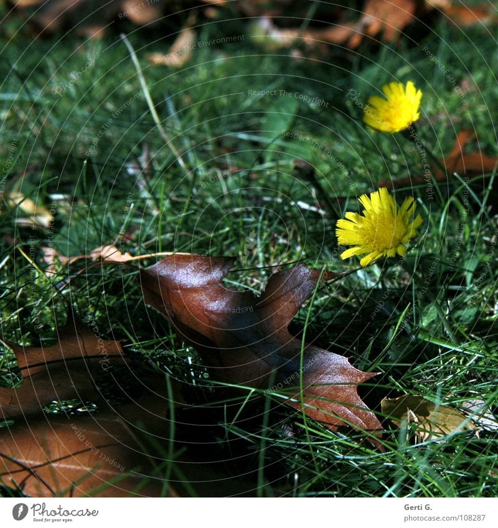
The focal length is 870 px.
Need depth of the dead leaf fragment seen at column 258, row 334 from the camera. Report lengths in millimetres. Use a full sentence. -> The dead leaf fragment seen at column 258, row 334 appears at a camera distance of 316 mm.
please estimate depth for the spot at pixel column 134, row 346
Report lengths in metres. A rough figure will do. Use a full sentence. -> The spot at pixel column 134, row 346 is at a depth of 0.33 m.
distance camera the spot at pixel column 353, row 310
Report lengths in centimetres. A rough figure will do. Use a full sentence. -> From the lens, the spot at pixel column 353, row 310 is about 35 cm away.
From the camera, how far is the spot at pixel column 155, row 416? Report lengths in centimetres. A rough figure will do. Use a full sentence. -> The spot at pixel column 155, row 416 lies at roughly 30 cm from the camera.
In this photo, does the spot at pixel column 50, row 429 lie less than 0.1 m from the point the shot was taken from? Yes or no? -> no
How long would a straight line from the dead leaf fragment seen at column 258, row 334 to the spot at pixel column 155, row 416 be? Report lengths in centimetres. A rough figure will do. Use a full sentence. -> Between the dead leaf fragment seen at column 258, row 334 and the spot at pixel column 155, row 416, the distance is 5 cm.
